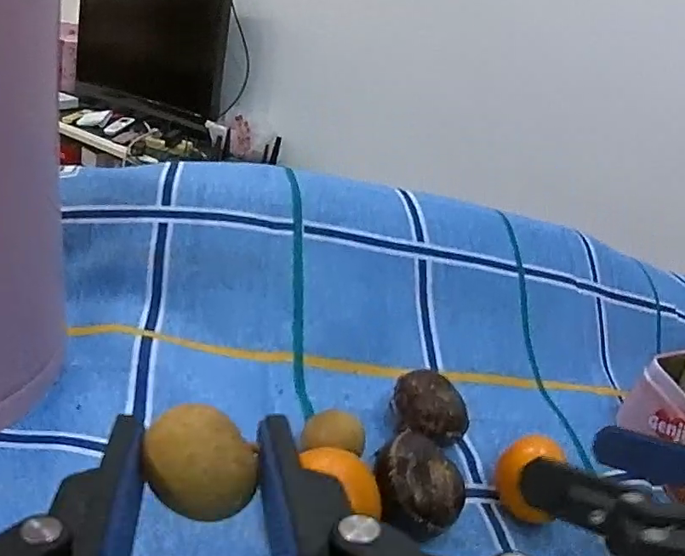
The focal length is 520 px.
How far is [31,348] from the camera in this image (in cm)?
18.0

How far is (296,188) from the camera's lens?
1.053 ft

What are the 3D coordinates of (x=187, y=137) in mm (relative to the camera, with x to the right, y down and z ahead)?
(-485, -462, 1592)

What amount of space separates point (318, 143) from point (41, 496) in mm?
1562

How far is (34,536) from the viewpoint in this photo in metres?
0.062

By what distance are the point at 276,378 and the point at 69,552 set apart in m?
0.184

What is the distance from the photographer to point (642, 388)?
286 millimetres

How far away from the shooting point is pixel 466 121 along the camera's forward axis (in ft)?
4.563

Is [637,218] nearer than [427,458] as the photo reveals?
No

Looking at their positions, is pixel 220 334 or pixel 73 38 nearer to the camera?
pixel 220 334

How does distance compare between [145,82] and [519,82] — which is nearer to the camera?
[519,82]

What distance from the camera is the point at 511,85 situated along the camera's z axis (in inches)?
51.10

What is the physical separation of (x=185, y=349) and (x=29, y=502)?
0.367 ft

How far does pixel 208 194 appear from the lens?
0.975ft

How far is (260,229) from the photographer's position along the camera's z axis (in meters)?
0.294

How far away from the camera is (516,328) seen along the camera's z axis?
329mm

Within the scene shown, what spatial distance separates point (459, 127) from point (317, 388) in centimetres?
129.4

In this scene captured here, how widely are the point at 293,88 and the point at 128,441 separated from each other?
5.398 ft

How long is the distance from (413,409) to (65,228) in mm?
216

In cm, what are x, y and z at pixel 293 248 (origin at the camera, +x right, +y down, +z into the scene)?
(-2.7, -1.7, 29.5)

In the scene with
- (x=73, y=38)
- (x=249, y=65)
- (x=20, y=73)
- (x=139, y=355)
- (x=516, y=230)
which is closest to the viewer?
(x=20, y=73)

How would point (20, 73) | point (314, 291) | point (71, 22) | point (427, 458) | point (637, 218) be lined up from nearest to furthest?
point (20, 73)
point (427, 458)
point (314, 291)
point (637, 218)
point (71, 22)

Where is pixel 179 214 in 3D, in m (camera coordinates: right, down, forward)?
(-0.092, -0.037, 0.285)
